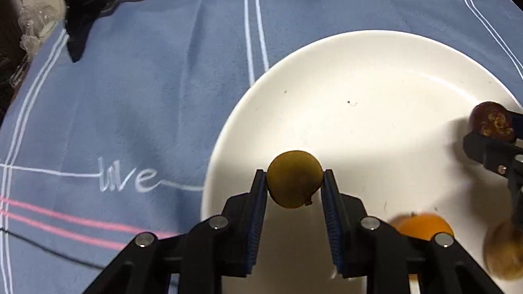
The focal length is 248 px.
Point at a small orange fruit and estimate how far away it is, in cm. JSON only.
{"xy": [424, 226], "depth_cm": 10.1}
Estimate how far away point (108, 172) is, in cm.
14.3
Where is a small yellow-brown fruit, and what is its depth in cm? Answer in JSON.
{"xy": [294, 179], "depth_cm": 11.3}
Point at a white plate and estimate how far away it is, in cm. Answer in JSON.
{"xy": [366, 84], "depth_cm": 18.0}
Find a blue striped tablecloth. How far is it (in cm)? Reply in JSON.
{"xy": [132, 84], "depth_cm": 18.8}
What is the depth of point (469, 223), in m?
0.127
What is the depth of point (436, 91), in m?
0.178
